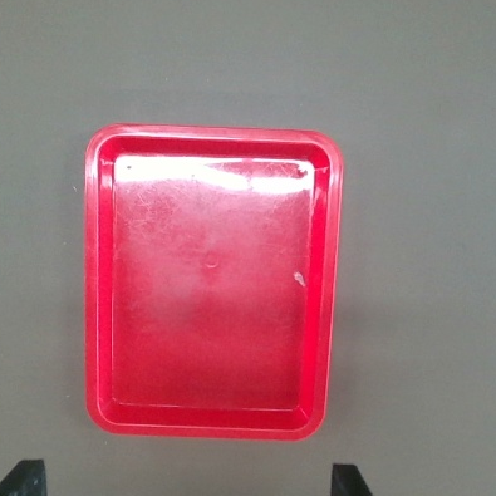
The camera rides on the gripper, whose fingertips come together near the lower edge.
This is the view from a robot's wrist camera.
Question: how far in front of the tool tip is the plain red tray @ (212, 222), along the approach
(in centimeters)
Answer: 38.4

